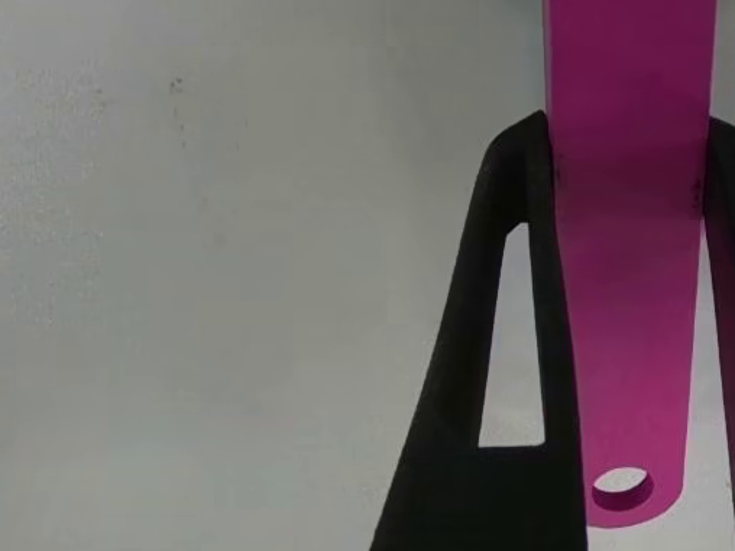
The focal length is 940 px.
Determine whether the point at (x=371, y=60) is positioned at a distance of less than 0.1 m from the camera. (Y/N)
N

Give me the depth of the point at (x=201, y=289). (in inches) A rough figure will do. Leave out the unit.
6

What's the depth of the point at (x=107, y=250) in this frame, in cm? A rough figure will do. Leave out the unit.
16

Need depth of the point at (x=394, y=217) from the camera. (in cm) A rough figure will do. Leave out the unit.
15

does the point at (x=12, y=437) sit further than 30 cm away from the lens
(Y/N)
N

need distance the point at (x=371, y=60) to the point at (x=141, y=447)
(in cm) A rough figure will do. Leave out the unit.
9

